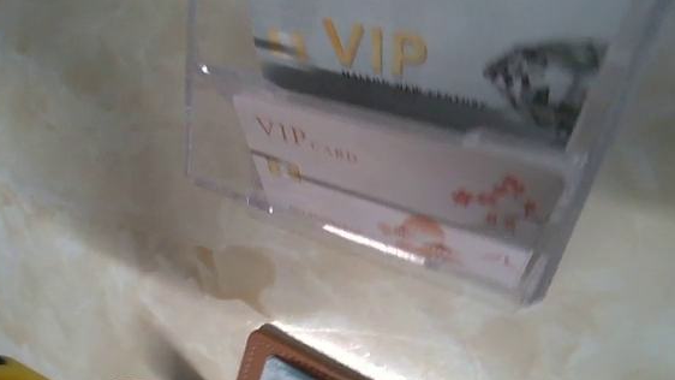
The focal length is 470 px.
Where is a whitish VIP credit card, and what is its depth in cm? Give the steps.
Pixel: (458, 45)
Edges: (252, 22), (602, 62)
Span in pixels = sqrt((602 - 252)^2 + (62 - 22)^2) = 352 px
Actual span ≈ 8.5 cm
Depth = focal length * actual span / span in pixels = 470 * 8.5 / 352 = 11.3 cm
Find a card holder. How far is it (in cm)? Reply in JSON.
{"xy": [420, 114], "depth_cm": 12.6}
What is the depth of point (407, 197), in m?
0.134
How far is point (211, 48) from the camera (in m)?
0.183
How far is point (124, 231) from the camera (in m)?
0.219
